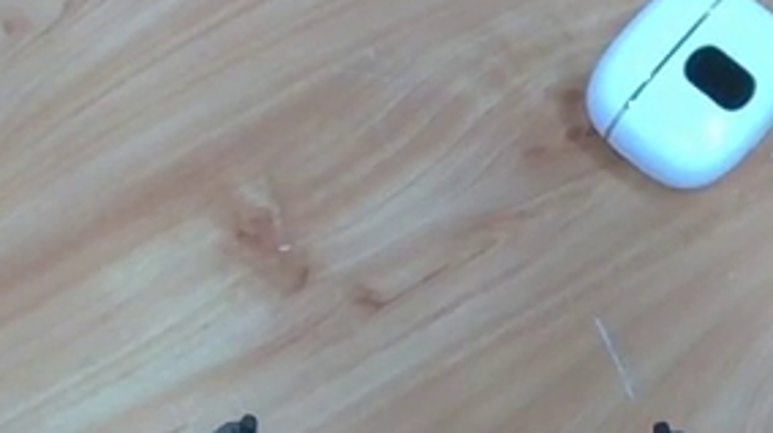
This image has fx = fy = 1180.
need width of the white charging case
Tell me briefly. About 4.5 cm.
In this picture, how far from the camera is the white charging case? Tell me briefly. 29.7 cm.
